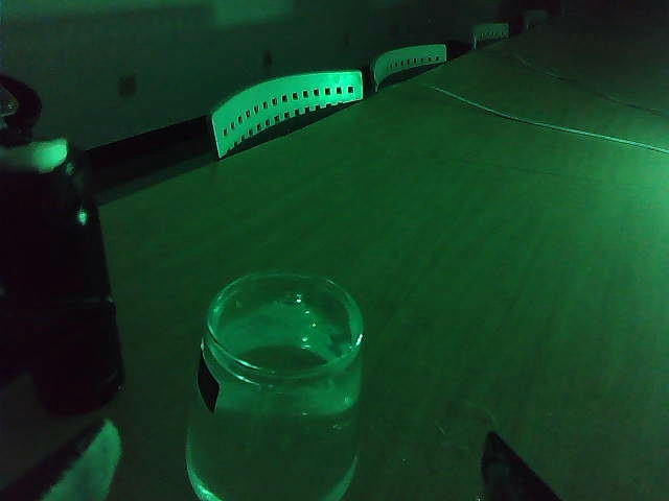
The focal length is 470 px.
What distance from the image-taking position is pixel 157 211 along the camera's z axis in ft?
2.148

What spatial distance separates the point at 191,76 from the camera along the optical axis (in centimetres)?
266.4

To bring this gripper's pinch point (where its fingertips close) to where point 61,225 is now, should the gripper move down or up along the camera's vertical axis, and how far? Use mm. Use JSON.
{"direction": "up", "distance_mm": 50}

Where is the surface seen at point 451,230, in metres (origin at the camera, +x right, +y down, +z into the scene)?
(0.164, -0.028, 0.704)

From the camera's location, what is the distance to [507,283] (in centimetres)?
60.8

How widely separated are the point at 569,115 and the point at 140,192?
1.118 m

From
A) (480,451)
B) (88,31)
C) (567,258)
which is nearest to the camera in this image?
(480,451)

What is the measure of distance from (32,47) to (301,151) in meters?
1.720

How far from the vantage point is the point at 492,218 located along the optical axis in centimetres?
75.1

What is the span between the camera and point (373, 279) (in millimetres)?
582

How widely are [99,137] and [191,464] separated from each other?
250.6 cm

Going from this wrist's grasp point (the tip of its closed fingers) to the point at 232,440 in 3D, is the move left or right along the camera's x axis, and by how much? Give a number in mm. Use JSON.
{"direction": "left", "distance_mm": 32}

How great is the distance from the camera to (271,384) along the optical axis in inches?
6.43

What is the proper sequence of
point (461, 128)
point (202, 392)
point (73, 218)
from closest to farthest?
point (202, 392) → point (73, 218) → point (461, 128)

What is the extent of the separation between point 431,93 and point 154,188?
87.3cm

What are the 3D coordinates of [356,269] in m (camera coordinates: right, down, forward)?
(0.021, 0.026, 0.594)

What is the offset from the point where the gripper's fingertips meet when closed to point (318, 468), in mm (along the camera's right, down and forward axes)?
(0, 52, 98)

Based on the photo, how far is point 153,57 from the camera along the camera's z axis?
242.3 centimetres

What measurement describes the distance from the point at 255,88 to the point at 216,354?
2.828 feet

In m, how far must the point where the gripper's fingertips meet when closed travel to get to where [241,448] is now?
0.097

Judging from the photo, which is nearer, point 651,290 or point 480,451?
point 480,451

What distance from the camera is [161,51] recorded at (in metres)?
2.449

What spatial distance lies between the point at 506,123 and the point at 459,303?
2.472 ft

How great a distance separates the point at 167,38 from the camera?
244.7cm

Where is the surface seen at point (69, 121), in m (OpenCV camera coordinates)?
(-1.247, -0.587, 2.198)

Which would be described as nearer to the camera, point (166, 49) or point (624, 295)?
point (624, 295)

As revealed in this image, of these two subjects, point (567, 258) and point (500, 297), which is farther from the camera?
point (567, 258)
